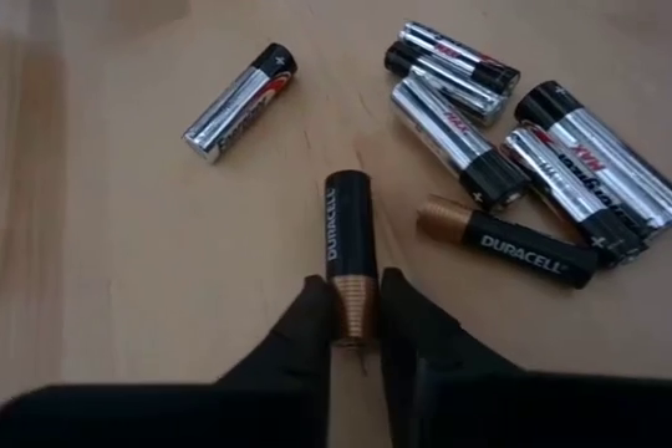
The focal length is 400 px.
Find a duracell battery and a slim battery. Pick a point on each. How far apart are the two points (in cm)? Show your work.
Duracell battery: at (452, 223), depth ≈ 10.8 cm
Slim battery: at (488, 72), depth ≈ 12.3 cm
Difference in the image plane ≈ 5.0 cm
Depth difference = 12.3 - 10.8 = 1.5 cm
Distance = √(difference in the image plane² + depth difference²) = √(5.0² + 1.5²) = 5.2 cm
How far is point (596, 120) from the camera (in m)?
0.108
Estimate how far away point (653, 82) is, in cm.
11.9
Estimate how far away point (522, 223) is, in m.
0.111
